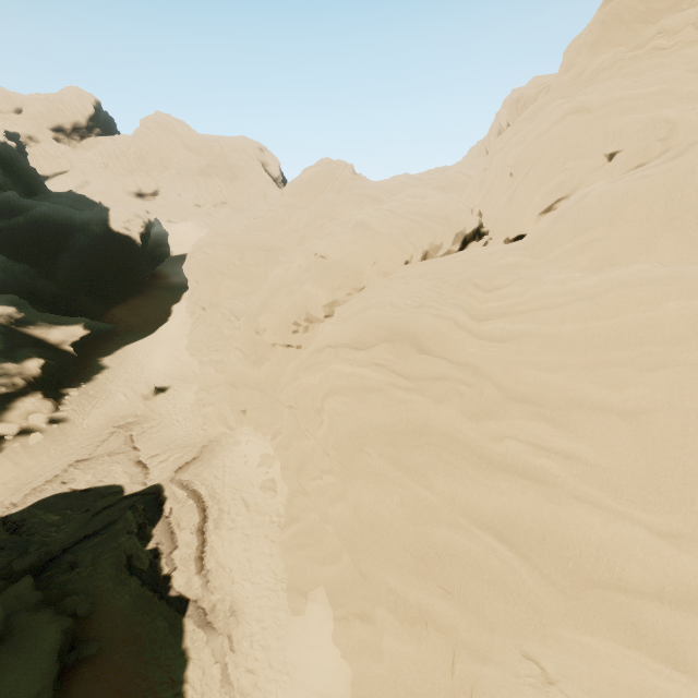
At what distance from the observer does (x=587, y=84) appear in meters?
19.0

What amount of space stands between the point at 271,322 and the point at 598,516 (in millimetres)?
17289

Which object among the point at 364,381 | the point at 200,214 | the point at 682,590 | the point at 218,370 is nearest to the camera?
the point at 682,590

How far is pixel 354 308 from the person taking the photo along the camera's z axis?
517 inches

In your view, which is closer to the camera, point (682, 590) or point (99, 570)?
point (682, 590)

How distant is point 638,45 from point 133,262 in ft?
165

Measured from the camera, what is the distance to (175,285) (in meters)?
52.2

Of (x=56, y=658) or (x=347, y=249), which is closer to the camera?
(x=56, y=658)

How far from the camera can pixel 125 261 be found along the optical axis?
43.5 meters

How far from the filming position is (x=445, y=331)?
34.9 feet

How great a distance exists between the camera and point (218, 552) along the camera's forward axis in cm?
1537

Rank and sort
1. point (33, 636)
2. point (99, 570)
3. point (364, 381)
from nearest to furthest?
point (364, 381) < point (33, 636) < point (99, 570)

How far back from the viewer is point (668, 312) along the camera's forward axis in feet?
27.1

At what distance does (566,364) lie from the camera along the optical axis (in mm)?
8945

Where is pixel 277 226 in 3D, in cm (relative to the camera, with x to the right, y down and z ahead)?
(-616, -1057, 3008)

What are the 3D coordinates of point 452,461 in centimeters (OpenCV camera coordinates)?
(261, 286, 884)

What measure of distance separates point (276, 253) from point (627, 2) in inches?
1022

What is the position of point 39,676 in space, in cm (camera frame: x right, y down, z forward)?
(-928, 984, 1048)

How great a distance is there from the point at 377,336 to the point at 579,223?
7.62 meters

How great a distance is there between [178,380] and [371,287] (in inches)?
851

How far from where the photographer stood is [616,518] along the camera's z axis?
7.16 meters

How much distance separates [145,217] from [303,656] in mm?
51907

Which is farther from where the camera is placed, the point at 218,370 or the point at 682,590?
the point at 218,370
